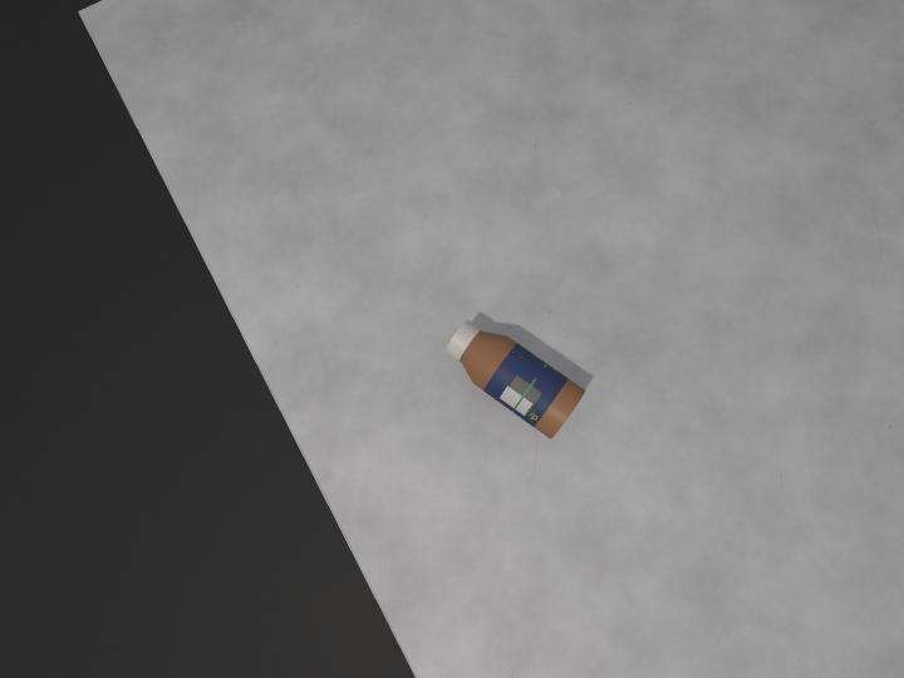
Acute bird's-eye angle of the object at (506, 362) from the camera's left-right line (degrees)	37
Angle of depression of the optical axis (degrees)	75
